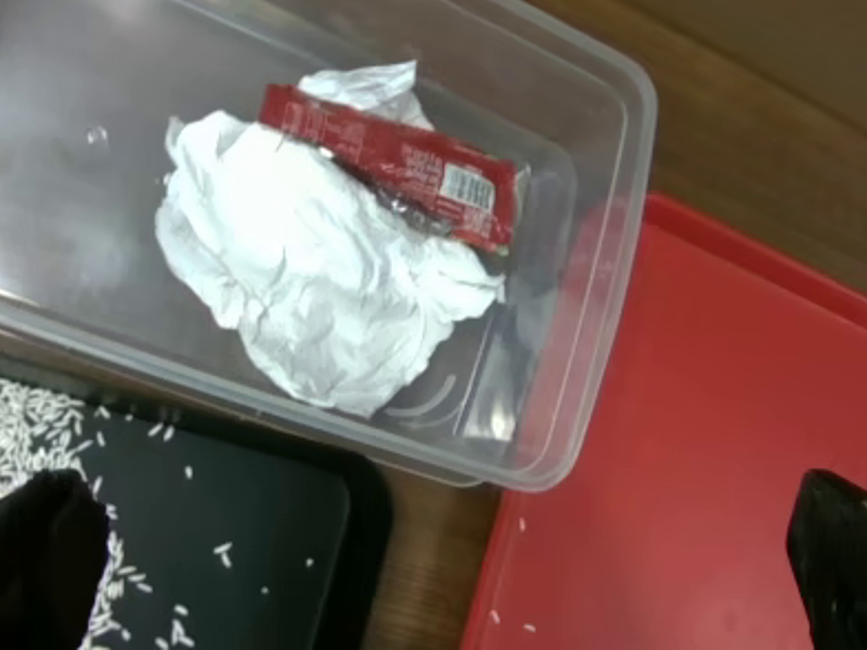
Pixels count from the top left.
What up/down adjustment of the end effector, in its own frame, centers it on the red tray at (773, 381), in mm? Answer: The up/down move of the end effector in its own frame that lines it up with the red tray at (773, 381) is 179 mm down.
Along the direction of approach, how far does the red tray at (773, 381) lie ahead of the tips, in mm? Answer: 273 mm ahead.
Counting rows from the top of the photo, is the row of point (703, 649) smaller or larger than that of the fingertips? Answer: The row number is larger for point (703, 649).
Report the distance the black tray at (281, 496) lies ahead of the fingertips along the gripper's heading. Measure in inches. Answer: 6.5 in forward.
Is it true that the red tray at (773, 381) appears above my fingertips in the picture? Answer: Yes.
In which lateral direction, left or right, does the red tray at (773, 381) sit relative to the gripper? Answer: Should be right.
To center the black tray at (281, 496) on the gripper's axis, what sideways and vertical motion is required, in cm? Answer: It's 7.3 cm to the left and 16.2 cm down in the gripper's frame.
